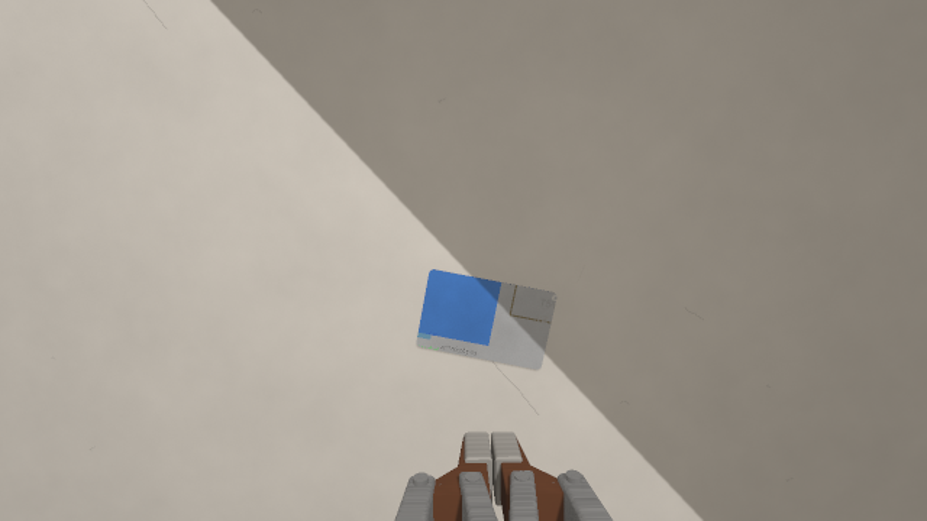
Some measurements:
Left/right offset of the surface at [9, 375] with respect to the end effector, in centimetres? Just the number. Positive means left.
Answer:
+32.8
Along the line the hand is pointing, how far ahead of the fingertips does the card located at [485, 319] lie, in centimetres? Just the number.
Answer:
11.5
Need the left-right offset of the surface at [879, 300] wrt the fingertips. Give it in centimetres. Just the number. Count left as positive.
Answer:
-26.1
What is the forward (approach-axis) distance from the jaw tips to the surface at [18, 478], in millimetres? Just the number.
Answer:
135
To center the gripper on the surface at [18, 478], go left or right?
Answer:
left
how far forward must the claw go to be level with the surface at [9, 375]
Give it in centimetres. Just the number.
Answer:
13.0
